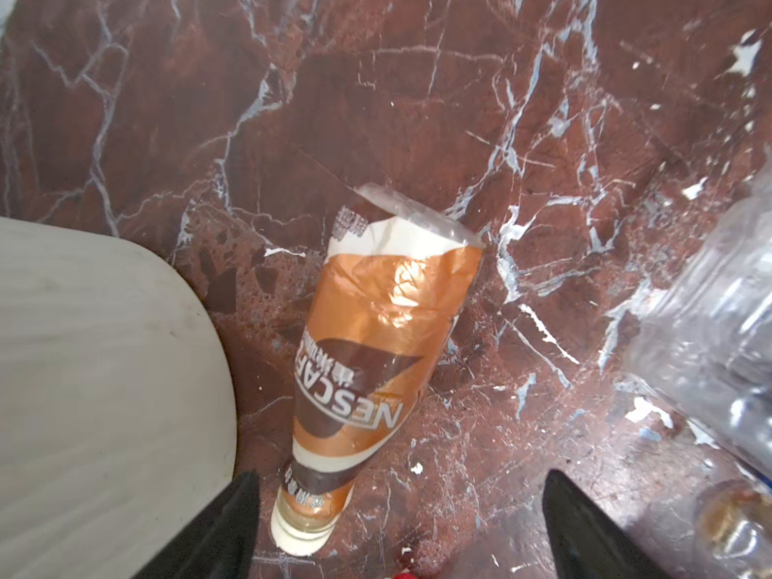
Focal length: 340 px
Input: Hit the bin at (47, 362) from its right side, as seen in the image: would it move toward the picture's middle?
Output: no
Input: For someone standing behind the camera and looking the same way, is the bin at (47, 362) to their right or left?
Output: left
